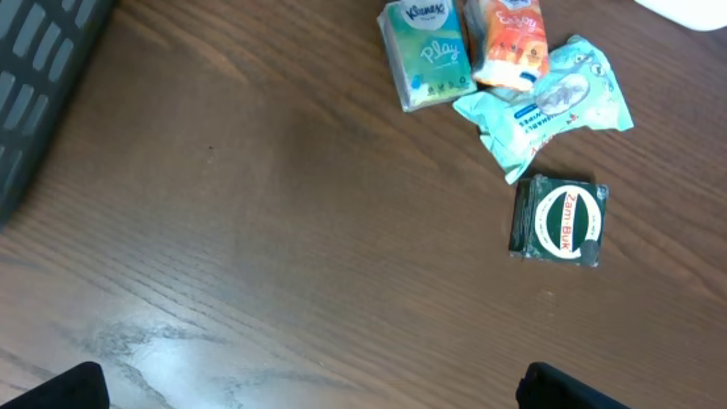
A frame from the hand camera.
<question>Viewed in portrait after a clockwise quarter-turn, does the snack bag located at x=506, y=26 lie toward the bottom or top?</question>
<answer>Bottom</answer>
<question>Cutting the print down the middle and keeping only the left piece, would you still have most of the dark green packet located at x=559, y=205?</question>
<answer>No</answer>
